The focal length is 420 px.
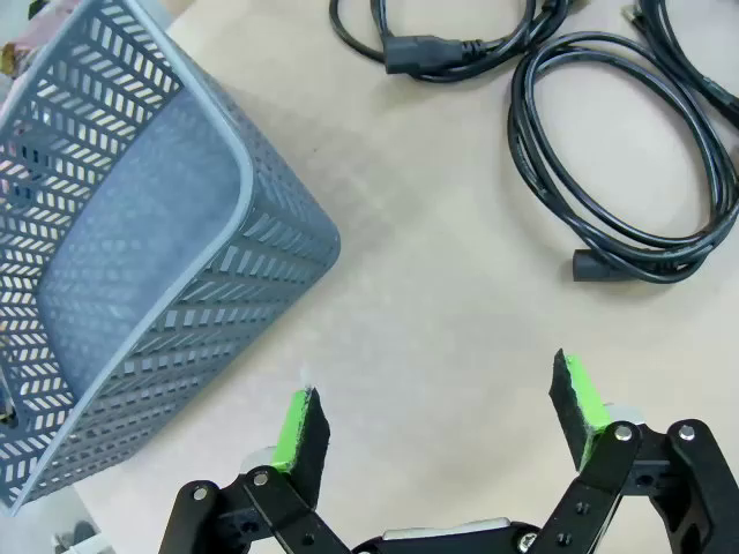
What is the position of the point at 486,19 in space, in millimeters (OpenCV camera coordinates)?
(79, -180, 239)

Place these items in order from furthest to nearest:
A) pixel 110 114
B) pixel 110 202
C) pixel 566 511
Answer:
pixel 110 202 → pixel 110 114 → pixel 566 511

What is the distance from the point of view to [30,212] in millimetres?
270

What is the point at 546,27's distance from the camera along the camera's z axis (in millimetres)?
212

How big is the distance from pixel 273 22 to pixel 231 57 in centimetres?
4.3

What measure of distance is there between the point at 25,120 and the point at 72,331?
0.192 m

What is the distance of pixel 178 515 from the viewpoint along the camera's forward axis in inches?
3.19

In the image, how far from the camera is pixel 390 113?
0.251 m

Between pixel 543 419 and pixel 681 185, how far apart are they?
0.167m

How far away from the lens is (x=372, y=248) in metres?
0.249

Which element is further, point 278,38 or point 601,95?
point 278,38

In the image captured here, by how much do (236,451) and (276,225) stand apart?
0.182 meters

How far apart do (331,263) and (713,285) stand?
239 mm

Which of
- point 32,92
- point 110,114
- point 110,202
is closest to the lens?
point 32,92

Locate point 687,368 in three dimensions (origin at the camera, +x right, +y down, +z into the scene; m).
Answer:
(0.190, 0.051, 0.197)

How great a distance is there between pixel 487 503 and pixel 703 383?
15.4 cm

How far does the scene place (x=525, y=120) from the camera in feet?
0.700

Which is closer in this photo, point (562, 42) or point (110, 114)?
point (562, 42)

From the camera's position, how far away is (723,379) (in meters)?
0.189

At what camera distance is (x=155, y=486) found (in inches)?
11.09

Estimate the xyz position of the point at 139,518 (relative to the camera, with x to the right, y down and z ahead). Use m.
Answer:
(-0.203, 0.206, 0.286)

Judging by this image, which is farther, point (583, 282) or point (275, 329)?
point (275, 329)

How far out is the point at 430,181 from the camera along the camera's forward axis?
0.796ft
